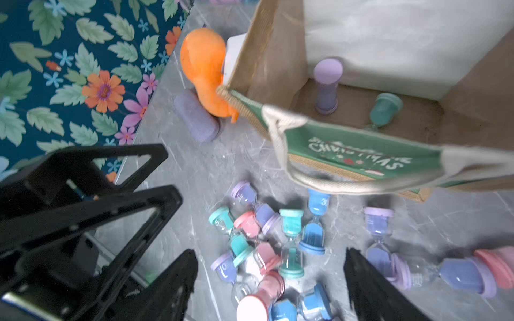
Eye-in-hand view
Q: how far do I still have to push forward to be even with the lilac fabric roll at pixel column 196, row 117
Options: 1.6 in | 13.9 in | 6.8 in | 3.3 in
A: 13.9 in
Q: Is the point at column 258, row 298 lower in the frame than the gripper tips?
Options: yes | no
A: yes
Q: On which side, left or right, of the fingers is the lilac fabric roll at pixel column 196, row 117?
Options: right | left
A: left
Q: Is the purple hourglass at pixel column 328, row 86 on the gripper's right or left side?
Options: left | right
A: right
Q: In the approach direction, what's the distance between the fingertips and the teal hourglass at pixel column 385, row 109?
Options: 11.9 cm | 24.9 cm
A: 24.9 cm
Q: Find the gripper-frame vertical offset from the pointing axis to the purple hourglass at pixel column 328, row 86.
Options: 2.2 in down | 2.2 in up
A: 2.2 in up
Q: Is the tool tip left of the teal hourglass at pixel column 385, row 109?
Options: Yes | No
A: Yes
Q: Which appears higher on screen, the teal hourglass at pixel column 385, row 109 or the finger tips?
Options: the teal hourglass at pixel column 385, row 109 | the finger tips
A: the teal hourglass at pixel column 385, row 109
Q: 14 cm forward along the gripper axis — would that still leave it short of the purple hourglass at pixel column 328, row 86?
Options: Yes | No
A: Yes
